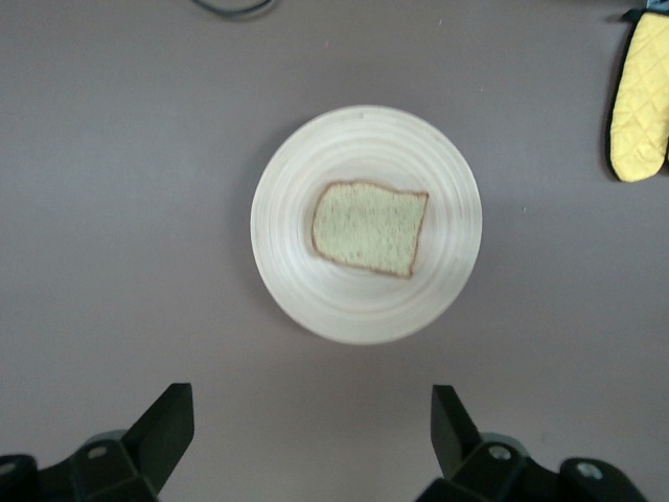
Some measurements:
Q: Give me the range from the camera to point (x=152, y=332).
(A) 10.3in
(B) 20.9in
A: (B)
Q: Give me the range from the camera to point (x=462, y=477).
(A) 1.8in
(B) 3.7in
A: (B)
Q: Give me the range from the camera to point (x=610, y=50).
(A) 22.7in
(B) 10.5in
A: (A)
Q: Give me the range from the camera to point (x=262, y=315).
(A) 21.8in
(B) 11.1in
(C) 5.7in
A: (A)
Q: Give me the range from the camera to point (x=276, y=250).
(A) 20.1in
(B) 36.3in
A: (A)
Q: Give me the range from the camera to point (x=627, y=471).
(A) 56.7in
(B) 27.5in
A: (B)
